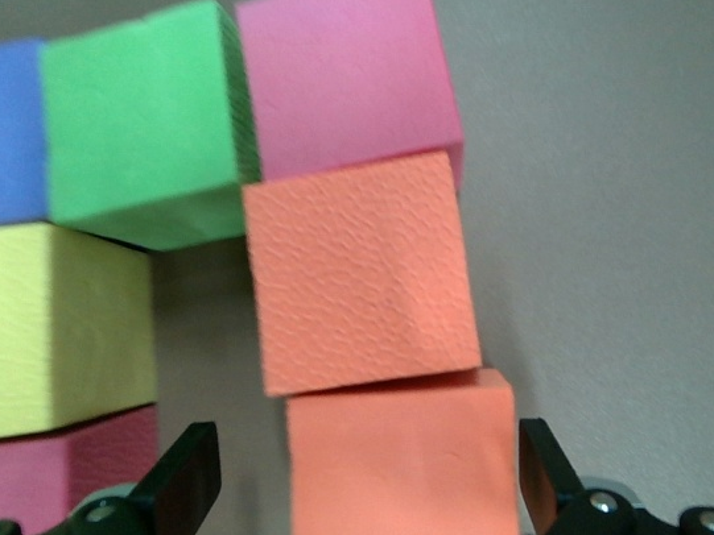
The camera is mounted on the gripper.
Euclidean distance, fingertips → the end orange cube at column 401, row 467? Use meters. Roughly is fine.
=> Roughly 0.04 m.
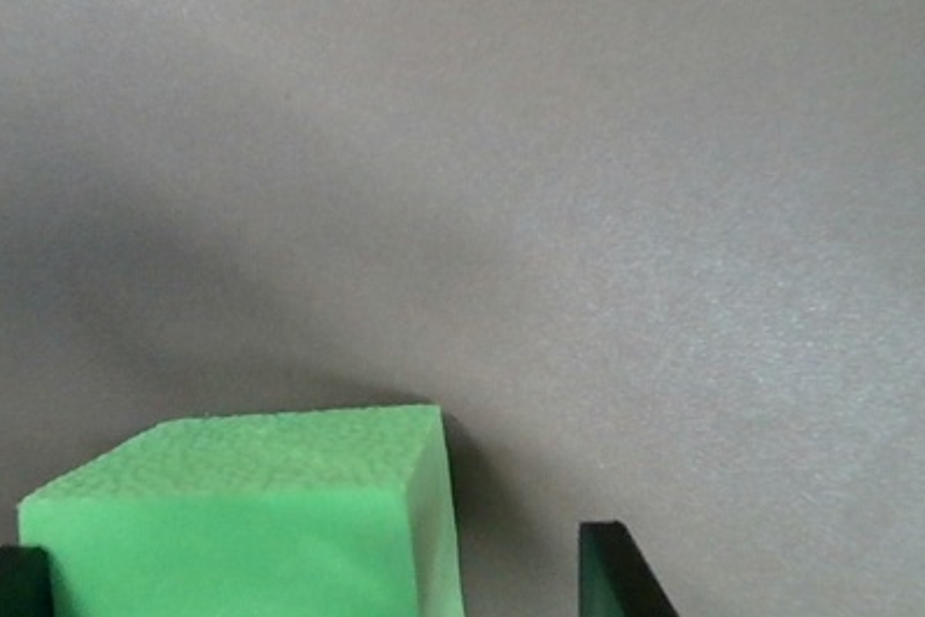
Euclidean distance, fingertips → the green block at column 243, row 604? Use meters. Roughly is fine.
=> Roughly 0.03 m.
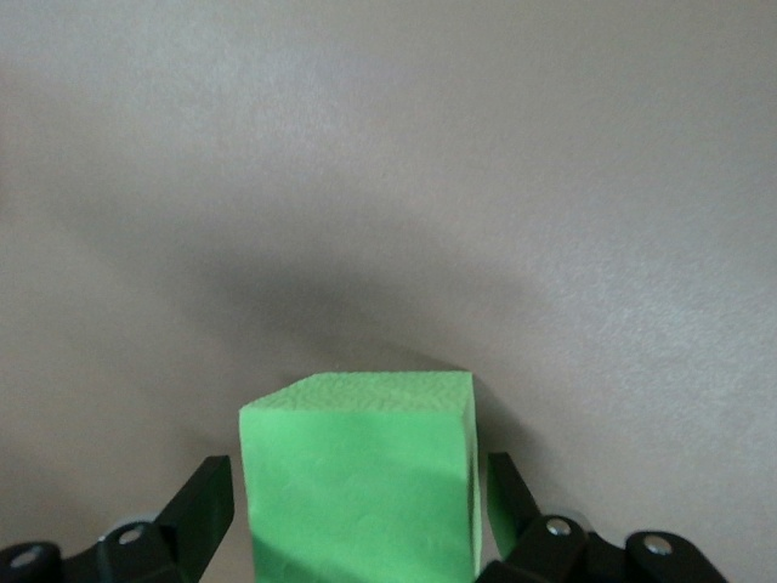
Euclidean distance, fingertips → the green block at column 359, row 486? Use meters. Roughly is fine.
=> Roughly 0.05 m.
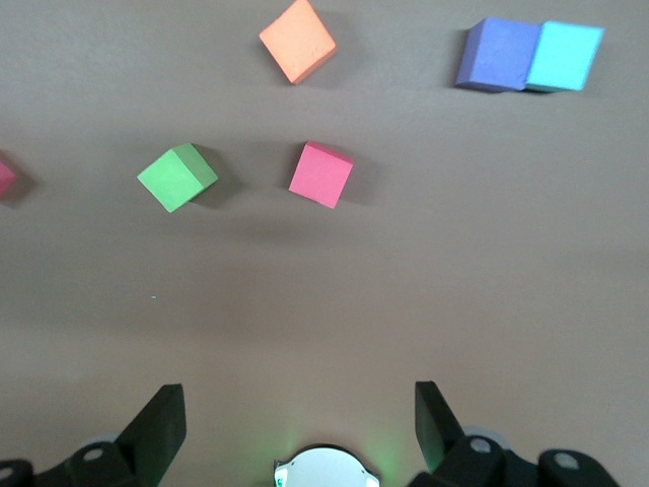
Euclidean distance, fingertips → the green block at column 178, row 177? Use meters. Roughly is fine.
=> Roughly 0.38 m.
